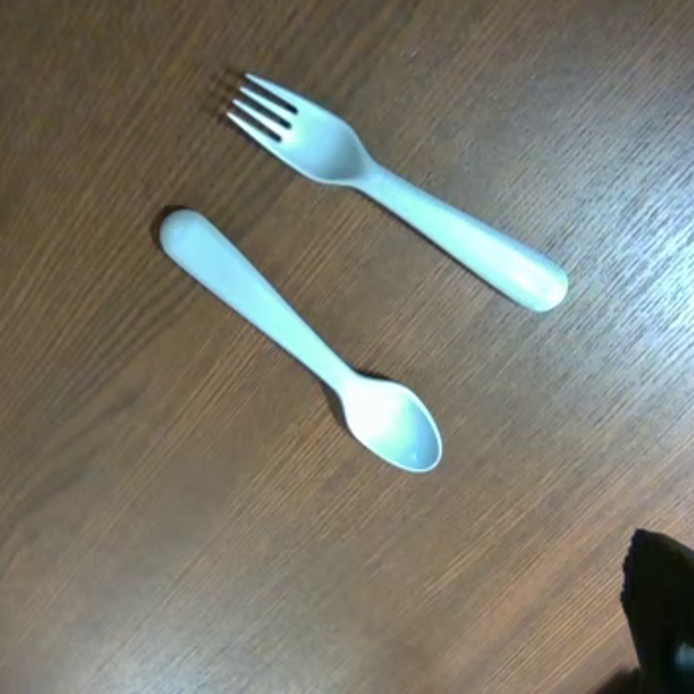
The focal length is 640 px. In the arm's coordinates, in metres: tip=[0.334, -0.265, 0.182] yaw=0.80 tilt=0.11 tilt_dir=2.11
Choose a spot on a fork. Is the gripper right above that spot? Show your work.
Fork: at (310, 138)
Spot straight below the gripper: (274, 275)
Offset right in the picture ≈ 0.014 m
Offset up in the picture ≈ 0.056 m
Picture right, in the arm's axes = (cos(yaw), sin(yaw)) = (cos(0.80), sin(0.80)) = (0.697, 0.717)
Picture up, in the arm's axes = (-sin(yaw), cos(yaw)) = (-0.717, 0.697)
Move = offset right · picture right + offset up · picture up = 0.014 · (0.697, 0.717) + 0.056 · (-0.717, 0.697) = (-0.030, 0.049) m
New position = tip + move = (0.334, -0.265) + (-0.030, 0.049) = (0.304, -0.216) m
Distance to move = √((-0.030)² + 0.049²) = 0.057 m
Lined up (within 0.02 m)? 0.057 ≥ 0.02, so no
